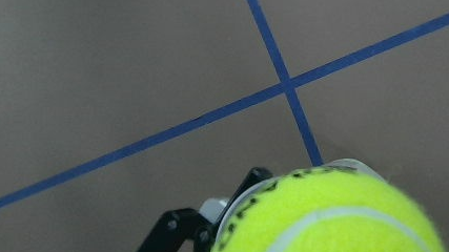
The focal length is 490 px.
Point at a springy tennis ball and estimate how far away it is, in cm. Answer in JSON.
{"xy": [328, 237], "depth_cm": 15.3}
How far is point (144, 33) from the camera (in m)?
0.49
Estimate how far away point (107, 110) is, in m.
0.49
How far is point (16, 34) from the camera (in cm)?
52.4
